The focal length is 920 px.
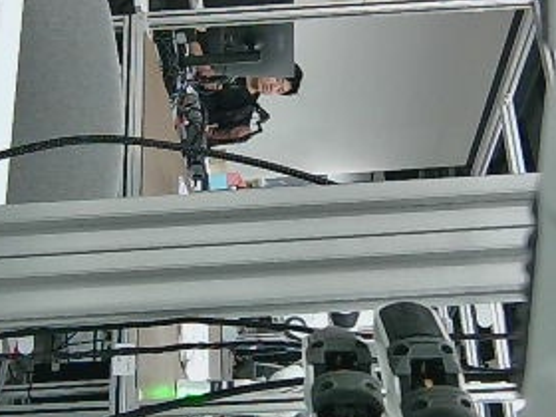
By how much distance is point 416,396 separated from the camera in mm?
220

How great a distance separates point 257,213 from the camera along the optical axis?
487 millimetres

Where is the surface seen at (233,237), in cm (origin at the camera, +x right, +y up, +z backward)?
(-2.4, -1.5, -48.3)

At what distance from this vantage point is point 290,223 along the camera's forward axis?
1.596 ft

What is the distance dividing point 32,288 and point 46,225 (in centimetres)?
3.4

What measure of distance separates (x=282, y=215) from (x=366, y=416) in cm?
27.1

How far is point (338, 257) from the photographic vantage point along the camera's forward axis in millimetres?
488

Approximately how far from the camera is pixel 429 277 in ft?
1.620

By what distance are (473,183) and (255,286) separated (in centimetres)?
12.9

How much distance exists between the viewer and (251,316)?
0.493 m

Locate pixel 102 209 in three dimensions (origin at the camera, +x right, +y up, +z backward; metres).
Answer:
(-0.093, -0.001, -0.484)

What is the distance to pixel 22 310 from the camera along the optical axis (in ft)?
1.574

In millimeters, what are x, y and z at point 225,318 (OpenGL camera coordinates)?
(-29, -61, -505)

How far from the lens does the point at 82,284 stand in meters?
0.479

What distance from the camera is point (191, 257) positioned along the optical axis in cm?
47.9
